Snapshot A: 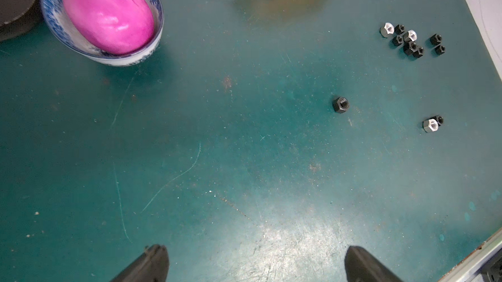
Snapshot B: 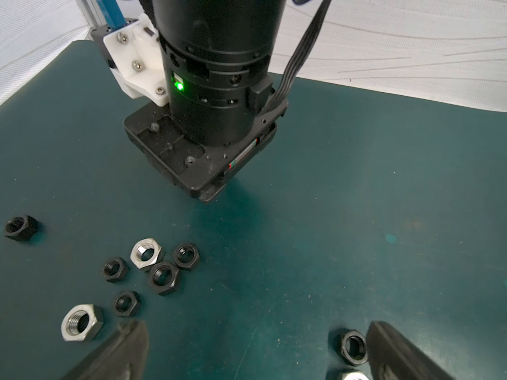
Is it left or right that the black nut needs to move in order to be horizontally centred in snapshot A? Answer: Left.
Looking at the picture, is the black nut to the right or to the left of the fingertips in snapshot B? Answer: Left.
